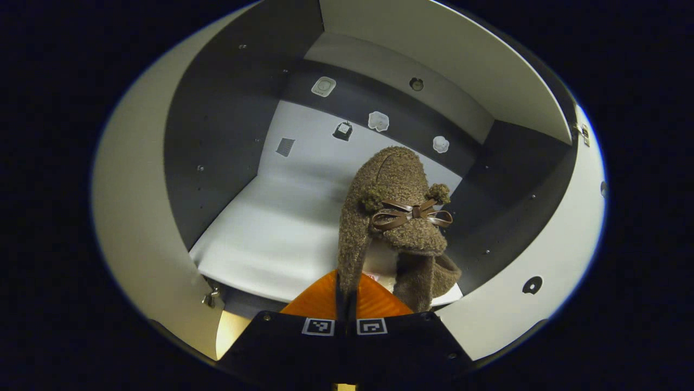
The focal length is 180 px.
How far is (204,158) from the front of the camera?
0.137 metres

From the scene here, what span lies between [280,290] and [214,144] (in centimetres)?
21.4

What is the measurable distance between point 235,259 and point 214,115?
0.200 m

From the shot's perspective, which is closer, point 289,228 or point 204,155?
point 204,155

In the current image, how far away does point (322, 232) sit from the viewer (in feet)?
0.945

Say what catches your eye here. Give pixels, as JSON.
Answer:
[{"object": "brown fuzzy shoe", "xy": [396, 184]}]

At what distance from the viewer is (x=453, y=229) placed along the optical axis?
363mm

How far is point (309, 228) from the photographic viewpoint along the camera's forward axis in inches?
11.22

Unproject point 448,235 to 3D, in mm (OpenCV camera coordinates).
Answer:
(255, 109, 374)

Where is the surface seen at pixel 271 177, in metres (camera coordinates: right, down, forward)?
(-0.161, -0.048, 0.344)

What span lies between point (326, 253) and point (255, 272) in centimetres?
11.5

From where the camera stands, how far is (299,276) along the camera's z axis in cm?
20.4

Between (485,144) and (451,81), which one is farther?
(485,144)

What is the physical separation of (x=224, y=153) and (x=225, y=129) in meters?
0.039

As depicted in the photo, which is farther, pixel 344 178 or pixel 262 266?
pixel 344 178

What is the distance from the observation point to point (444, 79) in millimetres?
217

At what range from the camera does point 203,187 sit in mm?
155

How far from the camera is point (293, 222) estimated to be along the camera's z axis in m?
0.279
